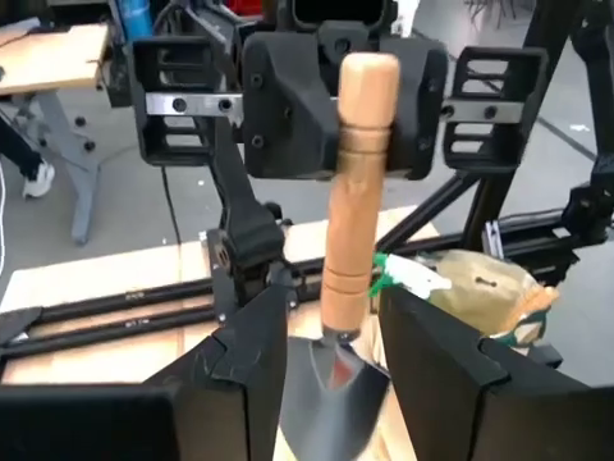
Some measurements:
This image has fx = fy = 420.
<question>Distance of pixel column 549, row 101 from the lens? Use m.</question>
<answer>Pixel column 549, row 101 sits about 3.188 m away.</answer>
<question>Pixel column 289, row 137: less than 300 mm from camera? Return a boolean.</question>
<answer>True</answer>
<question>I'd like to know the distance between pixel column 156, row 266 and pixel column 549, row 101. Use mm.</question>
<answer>Estimated: 3423 mm.</answer>
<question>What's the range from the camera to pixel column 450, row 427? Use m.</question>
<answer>Its depth is about 0.068 m.</answer>
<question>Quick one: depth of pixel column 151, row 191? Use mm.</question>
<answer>Its depth is about 2265 mm.</answer>
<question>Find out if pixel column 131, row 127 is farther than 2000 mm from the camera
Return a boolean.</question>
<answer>True</answer>
